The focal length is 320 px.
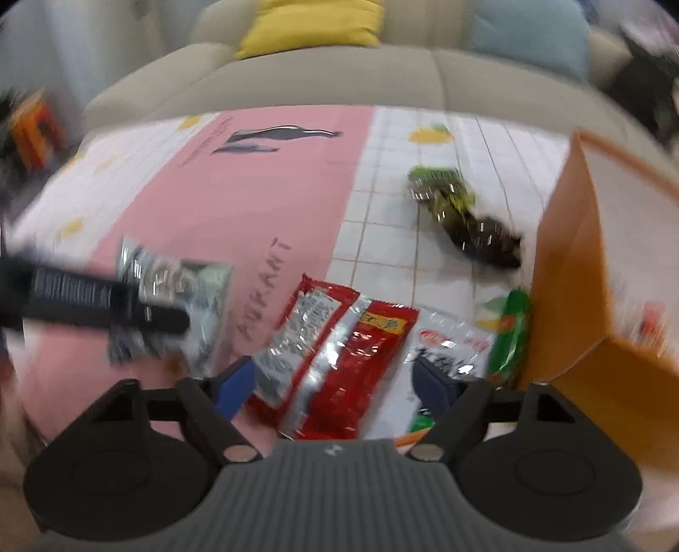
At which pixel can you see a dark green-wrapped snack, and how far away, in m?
(462, 215), 0.240 m

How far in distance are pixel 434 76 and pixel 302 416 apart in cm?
75.2

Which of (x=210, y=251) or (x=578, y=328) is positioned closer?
(x=578, y=328)

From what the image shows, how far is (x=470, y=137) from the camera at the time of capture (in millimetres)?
393

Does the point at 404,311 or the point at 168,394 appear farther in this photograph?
the point at 404,311

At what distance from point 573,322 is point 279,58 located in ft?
3.021

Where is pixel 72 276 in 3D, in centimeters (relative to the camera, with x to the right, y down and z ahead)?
(-9.3, -0.3, 8.3)

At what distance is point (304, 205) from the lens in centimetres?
31.6

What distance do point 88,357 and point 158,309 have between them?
16.7cm

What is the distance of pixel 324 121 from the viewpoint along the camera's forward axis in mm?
439

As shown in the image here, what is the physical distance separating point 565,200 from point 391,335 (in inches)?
6.69

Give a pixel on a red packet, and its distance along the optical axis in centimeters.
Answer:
[335, 347], 19.1 centimeters

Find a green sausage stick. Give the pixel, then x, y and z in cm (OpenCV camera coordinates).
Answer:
(509, 335), at (11.9, 3.4, 19.4)

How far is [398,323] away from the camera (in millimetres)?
213

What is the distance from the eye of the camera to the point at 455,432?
6.1cm

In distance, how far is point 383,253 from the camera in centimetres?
26.9

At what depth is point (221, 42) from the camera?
958 mm

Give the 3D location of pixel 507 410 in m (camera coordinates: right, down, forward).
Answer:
(0.048, 0.035, 0.075)

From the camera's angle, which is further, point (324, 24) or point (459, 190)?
point (324, 24)

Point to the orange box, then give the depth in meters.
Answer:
(564, 276), 0.153 meters

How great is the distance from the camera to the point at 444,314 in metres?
0.225
